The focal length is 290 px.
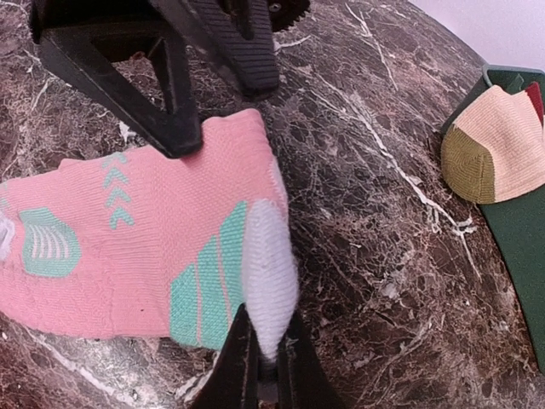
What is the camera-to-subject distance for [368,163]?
0.215 metres

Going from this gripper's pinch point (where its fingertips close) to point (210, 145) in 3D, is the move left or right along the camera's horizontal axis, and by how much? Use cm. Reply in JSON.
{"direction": "left", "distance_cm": 2.0}

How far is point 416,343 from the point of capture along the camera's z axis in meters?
0.166

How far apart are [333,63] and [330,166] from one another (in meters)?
0.123

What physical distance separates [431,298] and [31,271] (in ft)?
0.835

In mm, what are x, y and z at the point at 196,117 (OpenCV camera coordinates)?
(-26, -34, 107)

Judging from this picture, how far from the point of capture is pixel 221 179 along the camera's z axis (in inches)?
3.93

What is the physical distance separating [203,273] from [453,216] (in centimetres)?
21.3

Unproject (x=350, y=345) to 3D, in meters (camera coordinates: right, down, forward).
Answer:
(0.053, 0.086, 0.160)

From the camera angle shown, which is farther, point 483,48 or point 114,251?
point 483,48

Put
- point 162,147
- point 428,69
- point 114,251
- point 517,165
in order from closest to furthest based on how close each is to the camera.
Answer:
point 162,147
point 114,251
point 517,165
point 428,69

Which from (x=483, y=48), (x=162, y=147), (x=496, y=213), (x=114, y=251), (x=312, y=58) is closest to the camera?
(x=162, y=147)

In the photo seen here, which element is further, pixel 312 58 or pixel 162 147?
pixel 312 58

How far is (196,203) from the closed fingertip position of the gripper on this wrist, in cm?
4.6

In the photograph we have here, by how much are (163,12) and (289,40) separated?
0.238m

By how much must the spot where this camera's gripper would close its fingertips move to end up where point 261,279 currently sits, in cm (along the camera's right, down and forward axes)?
(-0.2, -1.0, -0.5)

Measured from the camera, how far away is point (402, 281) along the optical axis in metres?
0.182

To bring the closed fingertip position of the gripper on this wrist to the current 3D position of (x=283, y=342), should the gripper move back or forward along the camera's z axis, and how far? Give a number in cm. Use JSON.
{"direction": "back", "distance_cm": 2.4}

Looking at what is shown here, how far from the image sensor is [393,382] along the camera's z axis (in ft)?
0.504

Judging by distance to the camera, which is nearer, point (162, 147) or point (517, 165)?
point (162, 147)

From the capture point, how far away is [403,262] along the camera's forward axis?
0.188 meters

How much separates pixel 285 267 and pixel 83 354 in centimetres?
14.2

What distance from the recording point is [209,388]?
43 mm

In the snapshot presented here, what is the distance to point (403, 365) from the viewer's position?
159 mm

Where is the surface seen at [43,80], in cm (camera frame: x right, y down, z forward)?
(-20.5, -11.6, 20.1)

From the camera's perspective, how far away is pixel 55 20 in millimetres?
76

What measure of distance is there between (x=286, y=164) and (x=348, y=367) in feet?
0.461
